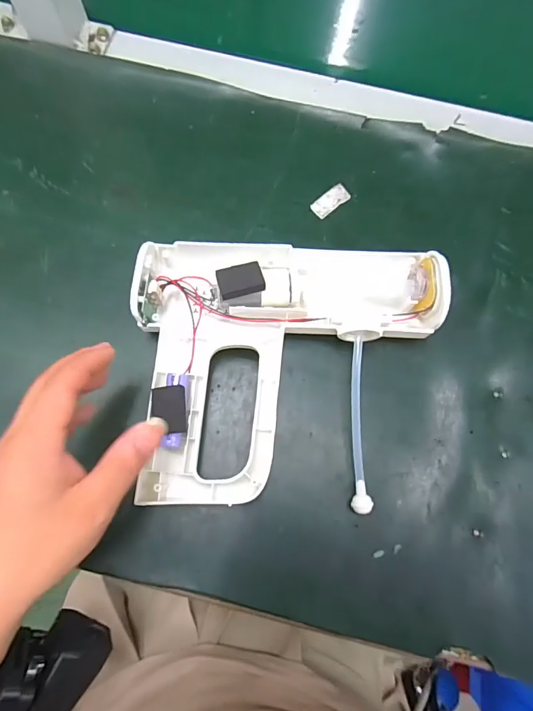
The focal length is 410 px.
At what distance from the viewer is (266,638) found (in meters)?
0.331

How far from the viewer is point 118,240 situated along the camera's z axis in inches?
13.22

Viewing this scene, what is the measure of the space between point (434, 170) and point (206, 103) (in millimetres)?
206

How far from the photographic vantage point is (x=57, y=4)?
0.354 meters

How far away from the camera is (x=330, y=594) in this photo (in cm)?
26.9

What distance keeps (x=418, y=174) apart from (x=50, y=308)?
32.1 centimetres

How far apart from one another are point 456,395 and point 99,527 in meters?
0.257

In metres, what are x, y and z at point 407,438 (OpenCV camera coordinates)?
(0.104, 0.061, 0.303)

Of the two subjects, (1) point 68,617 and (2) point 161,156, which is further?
(2) point 161,156

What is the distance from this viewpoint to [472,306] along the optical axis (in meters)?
0.332

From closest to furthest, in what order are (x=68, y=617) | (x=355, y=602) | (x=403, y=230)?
(x=68, y=617)
(x=355, y=602)
(x=403, y=230)

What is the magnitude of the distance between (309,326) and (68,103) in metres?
0.293

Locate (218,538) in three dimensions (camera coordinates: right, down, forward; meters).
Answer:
(-0.033, 0.125, 0.276)

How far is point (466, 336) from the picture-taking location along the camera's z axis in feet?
1.063

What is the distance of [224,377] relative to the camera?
1.013 feet

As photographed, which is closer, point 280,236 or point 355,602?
point 355,602

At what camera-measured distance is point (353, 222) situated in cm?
35.4

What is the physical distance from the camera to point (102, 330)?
1.048 ft

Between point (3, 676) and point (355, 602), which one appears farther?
point (355, 602)

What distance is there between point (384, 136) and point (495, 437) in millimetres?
266

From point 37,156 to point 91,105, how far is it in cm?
6.6

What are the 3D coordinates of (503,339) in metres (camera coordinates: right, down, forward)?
(0.183, -0.012, 0.326)

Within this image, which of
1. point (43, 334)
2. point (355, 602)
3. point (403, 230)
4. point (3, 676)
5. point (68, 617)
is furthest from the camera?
point (403, 230)
